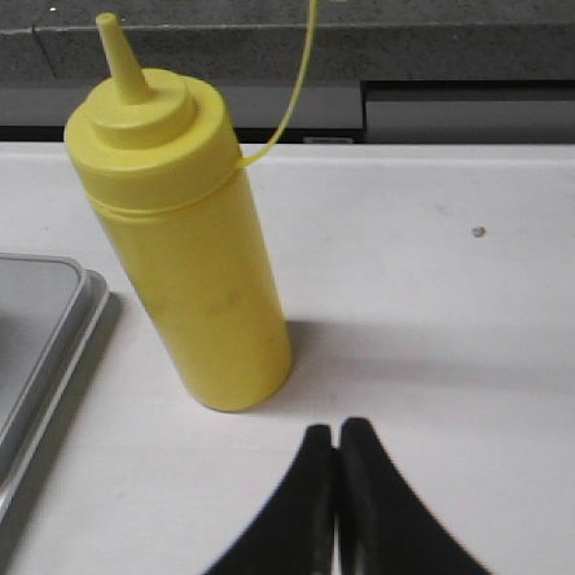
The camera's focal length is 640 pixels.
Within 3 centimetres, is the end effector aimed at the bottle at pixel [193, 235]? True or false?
false
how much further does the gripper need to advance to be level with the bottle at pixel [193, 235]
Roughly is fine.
14 centimetres
